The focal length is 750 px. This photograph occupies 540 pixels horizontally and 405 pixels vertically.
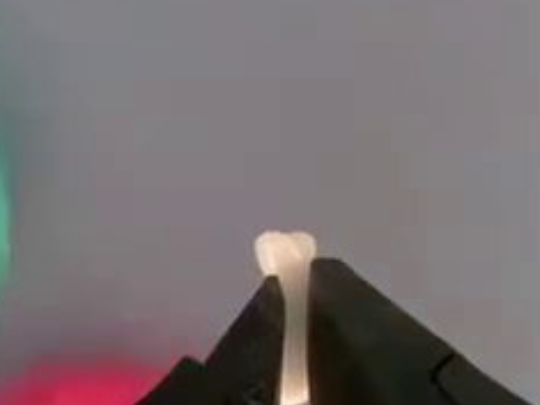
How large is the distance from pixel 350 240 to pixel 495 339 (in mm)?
57

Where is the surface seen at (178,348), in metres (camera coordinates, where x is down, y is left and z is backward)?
(0.043, 0.028, -0.221)

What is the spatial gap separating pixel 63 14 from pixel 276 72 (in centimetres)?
5.8

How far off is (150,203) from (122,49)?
4.3cm

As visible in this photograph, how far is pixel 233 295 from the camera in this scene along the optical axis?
0.715 ft

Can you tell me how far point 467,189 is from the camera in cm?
21.6

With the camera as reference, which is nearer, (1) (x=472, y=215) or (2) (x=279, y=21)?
(2) (x=279, y=21)

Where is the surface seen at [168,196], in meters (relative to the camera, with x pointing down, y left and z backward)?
(-0.002, 0.028, -0.206)

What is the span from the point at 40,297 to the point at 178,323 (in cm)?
4.0

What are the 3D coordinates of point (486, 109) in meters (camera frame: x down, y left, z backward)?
(-0.026, -0.059, -0.208)

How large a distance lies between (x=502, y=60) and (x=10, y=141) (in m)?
0.134

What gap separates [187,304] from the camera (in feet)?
0.712

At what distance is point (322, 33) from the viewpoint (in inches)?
7.72

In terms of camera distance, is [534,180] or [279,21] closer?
[279,21]

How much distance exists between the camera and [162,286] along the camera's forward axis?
8.43 inches

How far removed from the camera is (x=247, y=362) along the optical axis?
73 mm

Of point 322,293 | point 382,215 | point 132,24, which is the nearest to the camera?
point 322,293

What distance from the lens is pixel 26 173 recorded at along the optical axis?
0.199 meters

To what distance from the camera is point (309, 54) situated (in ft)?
0.648

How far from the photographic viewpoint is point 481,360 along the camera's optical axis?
9.24 inches

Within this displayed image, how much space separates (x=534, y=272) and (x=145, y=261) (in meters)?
0.114

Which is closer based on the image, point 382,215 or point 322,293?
point 322,293

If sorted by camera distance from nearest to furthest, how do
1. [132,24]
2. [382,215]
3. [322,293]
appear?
[322,293], [132,24], [382,215]
